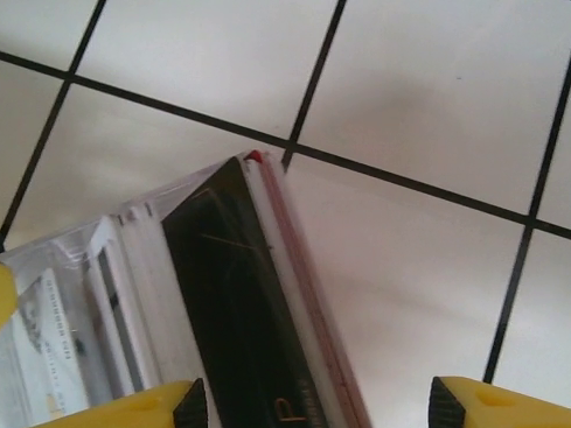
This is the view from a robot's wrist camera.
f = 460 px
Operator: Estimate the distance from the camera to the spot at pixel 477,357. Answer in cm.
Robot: 17 cm
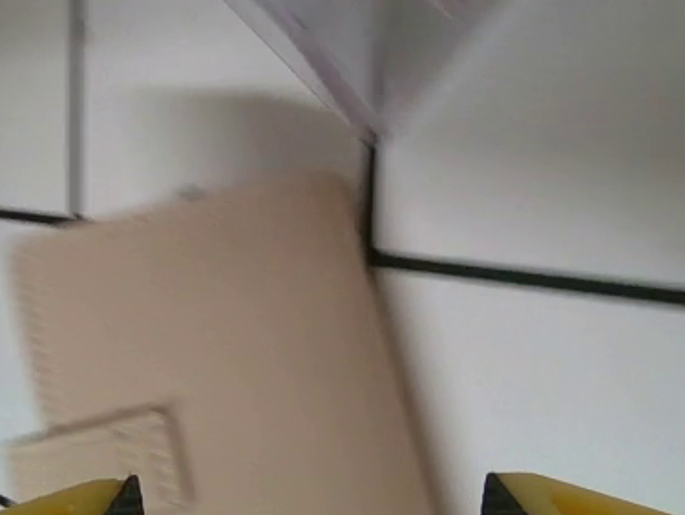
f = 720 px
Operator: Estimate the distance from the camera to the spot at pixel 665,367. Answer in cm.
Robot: 14 cm
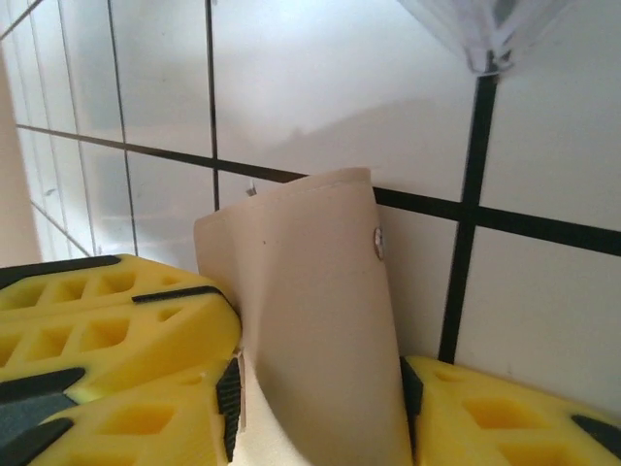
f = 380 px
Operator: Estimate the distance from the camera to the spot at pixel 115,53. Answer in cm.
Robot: 20 cm
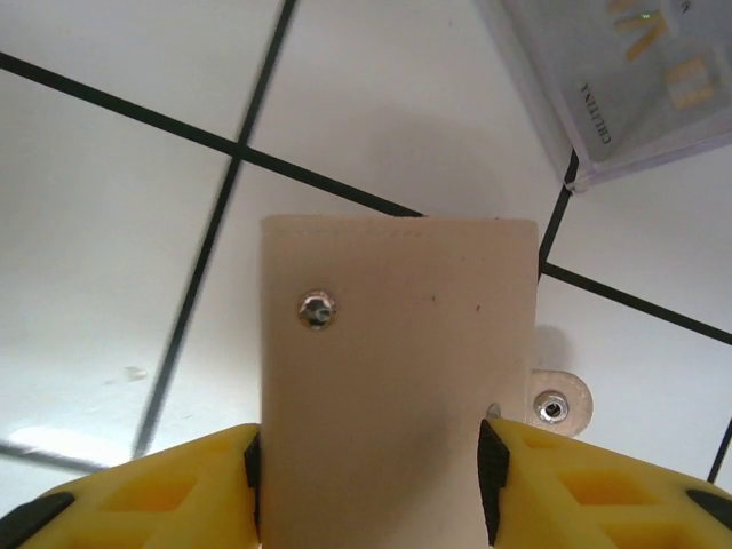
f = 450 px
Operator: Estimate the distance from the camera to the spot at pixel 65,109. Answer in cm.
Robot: 12 cm
